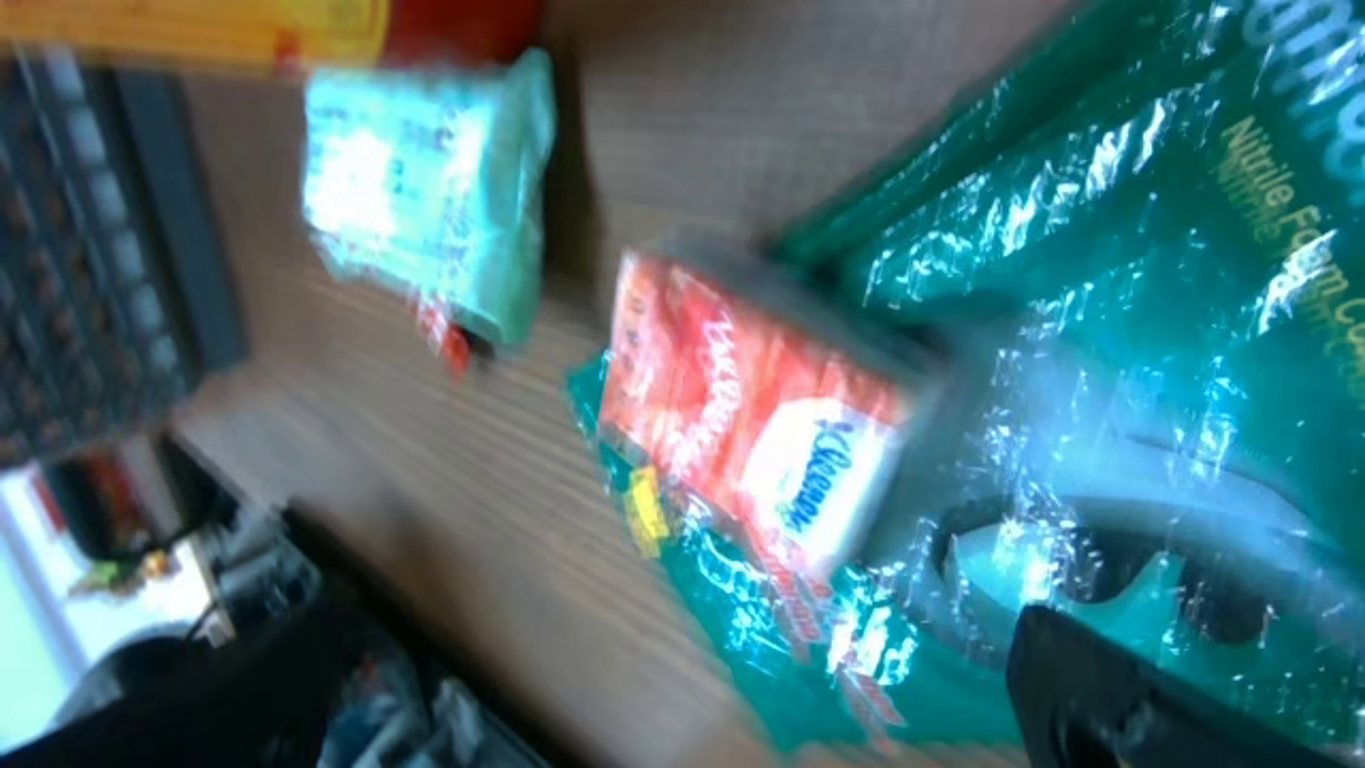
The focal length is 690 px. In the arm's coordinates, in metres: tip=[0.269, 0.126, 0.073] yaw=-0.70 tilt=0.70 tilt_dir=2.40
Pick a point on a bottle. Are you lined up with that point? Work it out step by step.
Bottle: at (267, 35)
Going straight down, the gripper lands at: (851, 485)
Gap right in the image ≈ -0.137 m
Gap up in the image ≈ 0.081 m
Image right, in the arm's axes = (cos(yaw), sin(yaw)) = (cos(-0.70), sin(-0.70)) = (0.765, -0.644)
Image up, in the arm's axes = (-sin(yaw), cos(yaw)) = (0.644, 0.765)
Move = gap right × image right + gap up × image up = -0.137 × (0.765, -0.644) + 0.081 × (0.644, 0.765) = (-0.053, 0.150) m
New position = tip + move = (0.269, 0.126) + (-0.053, 0.150) = (0.216, 0.276) m
Distance to move = √((-0.053)² + 0.150²) = 0.159 m
Lined up (within 0.02 m)? 0.159 ≥ 0.02, so no
